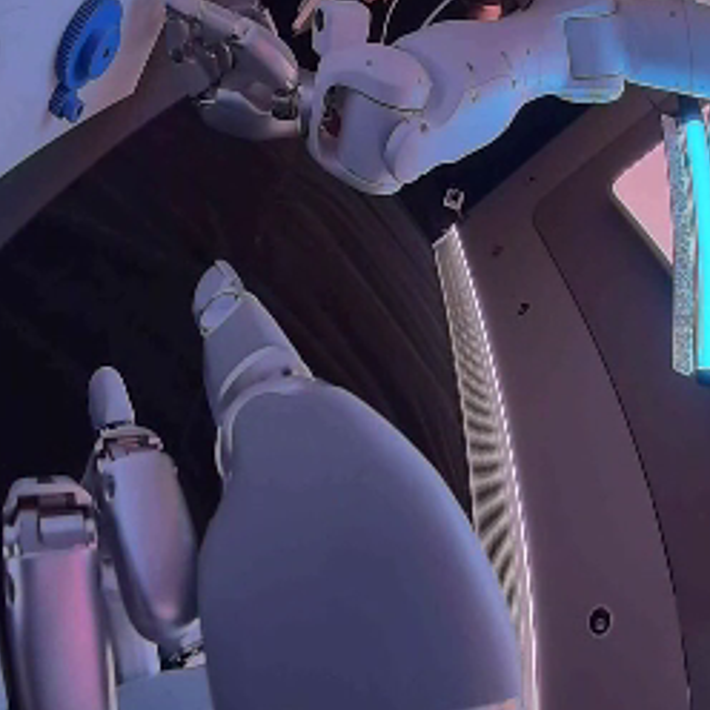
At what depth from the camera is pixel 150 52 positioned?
331mm

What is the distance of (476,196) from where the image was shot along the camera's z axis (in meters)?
3.241

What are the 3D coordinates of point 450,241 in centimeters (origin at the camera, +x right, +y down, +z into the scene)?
(80.7, -74.3, 324.3)

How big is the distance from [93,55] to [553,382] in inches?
81.04

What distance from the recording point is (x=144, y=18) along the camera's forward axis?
0.894ft

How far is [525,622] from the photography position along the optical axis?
132.1 centimetres

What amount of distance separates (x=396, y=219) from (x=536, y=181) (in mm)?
1109

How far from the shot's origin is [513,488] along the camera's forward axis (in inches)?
67.44

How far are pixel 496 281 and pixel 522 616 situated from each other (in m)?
1.709

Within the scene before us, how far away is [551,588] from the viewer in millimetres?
1364

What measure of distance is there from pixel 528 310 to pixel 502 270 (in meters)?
0.425

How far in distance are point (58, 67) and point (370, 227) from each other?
6.785 ft

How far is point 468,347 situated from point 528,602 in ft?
4.259

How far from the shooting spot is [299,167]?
1803 mm

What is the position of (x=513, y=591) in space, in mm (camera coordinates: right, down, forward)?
(675, 696, 1410)

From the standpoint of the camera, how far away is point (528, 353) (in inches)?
82.56

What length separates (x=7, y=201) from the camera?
9.01 inches

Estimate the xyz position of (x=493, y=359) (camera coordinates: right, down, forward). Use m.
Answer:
(0.803, 0.001, 2.253)
